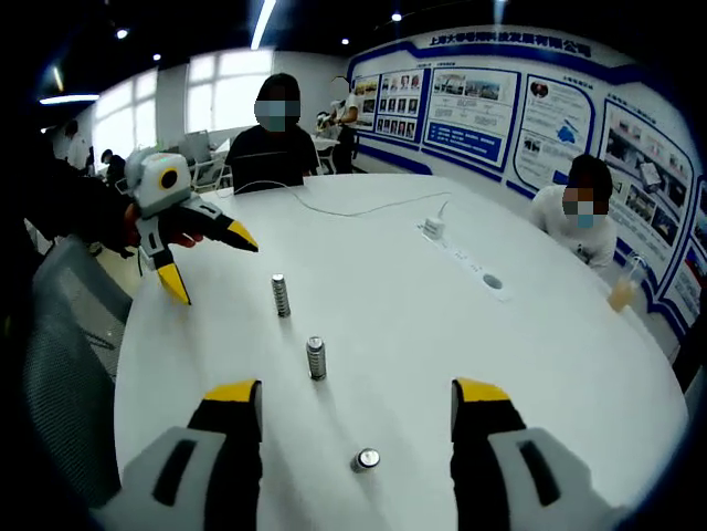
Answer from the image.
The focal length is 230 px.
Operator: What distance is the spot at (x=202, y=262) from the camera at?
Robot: 33.9 cm
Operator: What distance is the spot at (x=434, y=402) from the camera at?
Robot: 19.8 cm
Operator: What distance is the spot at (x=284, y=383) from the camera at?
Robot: 20.2 cm
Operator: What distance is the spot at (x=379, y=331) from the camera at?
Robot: 26.9 cm
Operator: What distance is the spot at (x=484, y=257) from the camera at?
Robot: 44.3 cm
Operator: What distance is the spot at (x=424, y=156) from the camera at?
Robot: 254.8 cm
